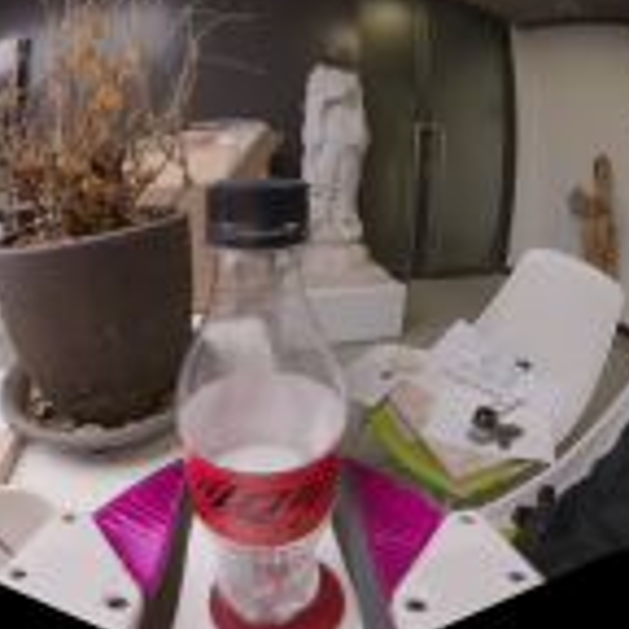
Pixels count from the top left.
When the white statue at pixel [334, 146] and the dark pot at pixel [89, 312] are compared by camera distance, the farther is the white statue.
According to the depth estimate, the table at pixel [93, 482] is 0.27m from the camera.
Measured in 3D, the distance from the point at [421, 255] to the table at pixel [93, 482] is 3.19m.
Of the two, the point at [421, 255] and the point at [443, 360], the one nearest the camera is the point at [443, 360].
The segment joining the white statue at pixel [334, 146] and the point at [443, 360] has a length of 1.37m.
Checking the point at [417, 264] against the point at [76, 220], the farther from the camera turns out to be the point at [417, 264].
